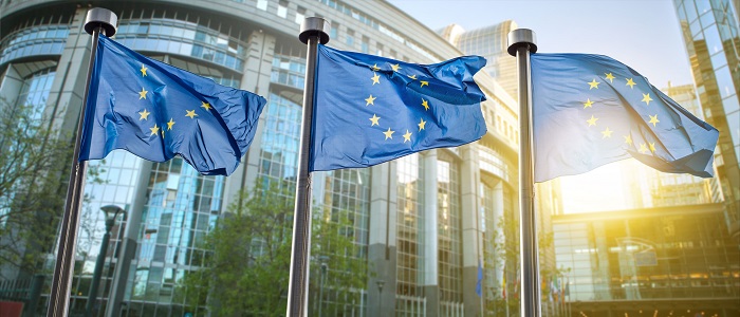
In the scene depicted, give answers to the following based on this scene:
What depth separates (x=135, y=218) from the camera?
47.4 m

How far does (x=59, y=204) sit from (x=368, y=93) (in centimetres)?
3368

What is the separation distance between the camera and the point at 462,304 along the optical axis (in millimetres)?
71312

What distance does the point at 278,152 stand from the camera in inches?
2169

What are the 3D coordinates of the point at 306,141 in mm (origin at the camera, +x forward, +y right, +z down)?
(9703, -1116, -304)

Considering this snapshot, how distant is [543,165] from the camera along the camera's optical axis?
409 inches

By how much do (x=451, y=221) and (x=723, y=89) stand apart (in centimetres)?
3457

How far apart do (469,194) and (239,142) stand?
218ft

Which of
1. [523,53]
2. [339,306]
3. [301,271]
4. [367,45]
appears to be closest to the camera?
[301,271]

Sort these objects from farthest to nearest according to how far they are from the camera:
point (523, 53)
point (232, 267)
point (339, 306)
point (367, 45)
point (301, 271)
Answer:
point (367, 45) > point (339, 306) > point (232, 267) > point (523, 53) > point (301, 271)

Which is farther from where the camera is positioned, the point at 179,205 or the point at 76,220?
the point at 179,205

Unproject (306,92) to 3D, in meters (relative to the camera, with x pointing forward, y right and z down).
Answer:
(10.00, -1.15, -1.19)

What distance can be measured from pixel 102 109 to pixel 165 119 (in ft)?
3.64

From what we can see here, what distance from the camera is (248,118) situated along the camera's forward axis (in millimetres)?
10961

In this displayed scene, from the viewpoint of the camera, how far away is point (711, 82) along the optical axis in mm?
53094

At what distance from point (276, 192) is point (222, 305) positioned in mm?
8719

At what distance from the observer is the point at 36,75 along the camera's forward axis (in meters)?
54.2

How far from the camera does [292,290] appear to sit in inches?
340

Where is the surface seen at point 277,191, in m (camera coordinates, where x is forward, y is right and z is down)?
(39.94, -6.64, 2.39)

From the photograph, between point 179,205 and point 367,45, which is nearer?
point 179,205

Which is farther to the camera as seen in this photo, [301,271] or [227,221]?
[227,221]

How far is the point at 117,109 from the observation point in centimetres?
1038

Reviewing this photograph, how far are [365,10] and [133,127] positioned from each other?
5870 centimetres
